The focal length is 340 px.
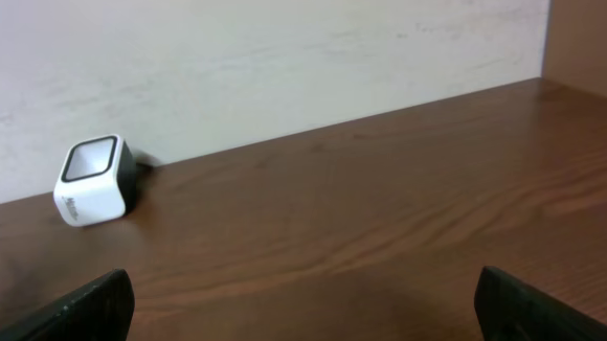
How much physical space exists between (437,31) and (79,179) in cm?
57.7

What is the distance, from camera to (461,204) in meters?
0.36

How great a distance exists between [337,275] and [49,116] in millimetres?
518

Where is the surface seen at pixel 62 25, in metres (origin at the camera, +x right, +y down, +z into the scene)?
(-0.338, -0.203, 0.473)

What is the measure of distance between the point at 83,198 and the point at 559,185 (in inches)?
22.24

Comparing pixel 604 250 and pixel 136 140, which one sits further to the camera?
pixel 136 140

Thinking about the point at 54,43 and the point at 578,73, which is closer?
the point at 54,43

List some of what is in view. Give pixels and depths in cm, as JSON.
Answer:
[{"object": "pale wall", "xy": [282, 52], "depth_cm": 53.2}]

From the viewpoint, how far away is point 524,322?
76 mm

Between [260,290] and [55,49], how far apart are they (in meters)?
0.46

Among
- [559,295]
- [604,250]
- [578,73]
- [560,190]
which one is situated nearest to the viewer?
[559,295]

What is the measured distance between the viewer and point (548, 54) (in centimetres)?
57.9

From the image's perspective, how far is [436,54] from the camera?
22.33 inches

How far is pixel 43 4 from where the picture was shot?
45.9 centimetres

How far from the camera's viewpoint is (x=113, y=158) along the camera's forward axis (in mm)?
469

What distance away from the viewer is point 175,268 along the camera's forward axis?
1.177ft

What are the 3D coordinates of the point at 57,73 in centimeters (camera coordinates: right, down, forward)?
(-36.7, -14.4, 50.1)

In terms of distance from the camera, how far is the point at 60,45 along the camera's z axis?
0.48 metres
